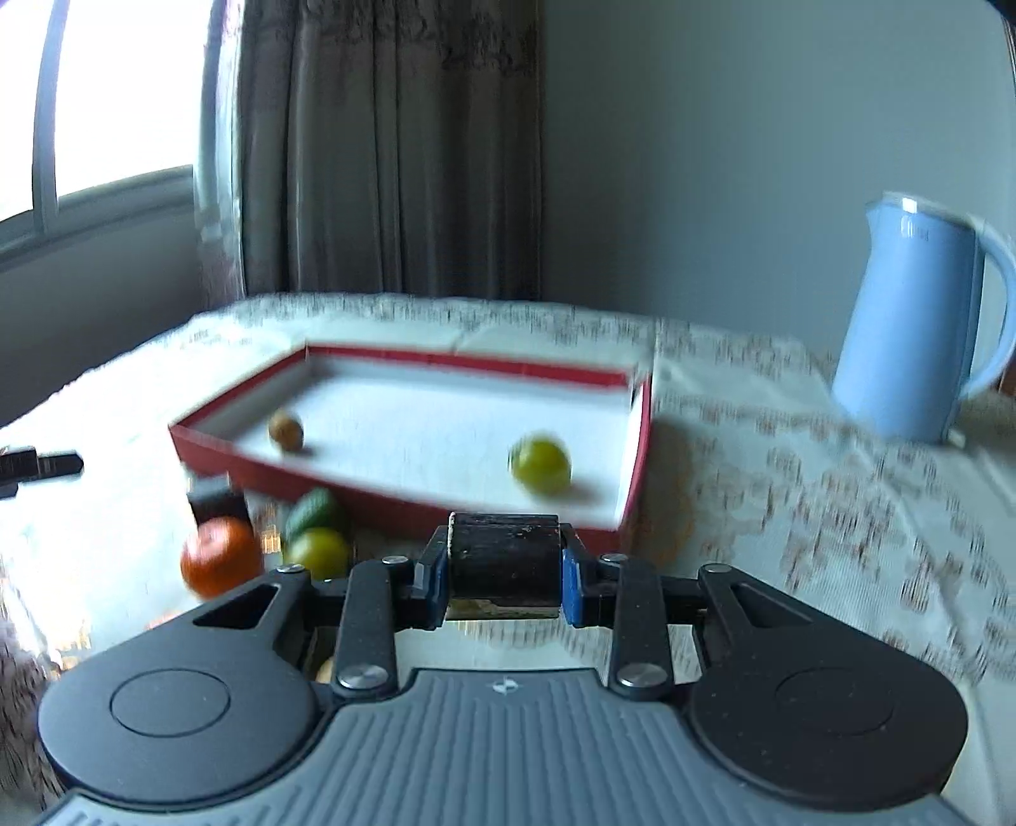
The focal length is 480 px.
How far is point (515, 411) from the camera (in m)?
0.38
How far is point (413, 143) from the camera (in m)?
0.90
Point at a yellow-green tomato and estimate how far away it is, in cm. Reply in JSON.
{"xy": [538, 462], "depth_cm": 27.1}
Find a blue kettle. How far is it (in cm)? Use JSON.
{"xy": [901, 382], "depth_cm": 33.2}
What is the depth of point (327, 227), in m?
0.84
